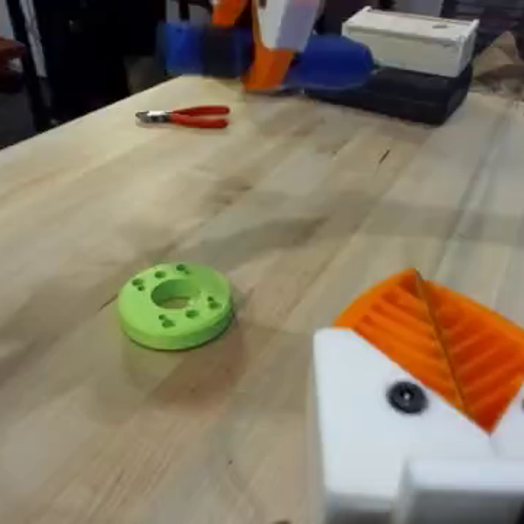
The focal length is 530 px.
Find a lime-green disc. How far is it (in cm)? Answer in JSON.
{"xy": [173, 299], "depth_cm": 43.3}
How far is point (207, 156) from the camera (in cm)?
66.8
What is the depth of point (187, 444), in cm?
32.8
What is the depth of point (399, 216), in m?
0.564
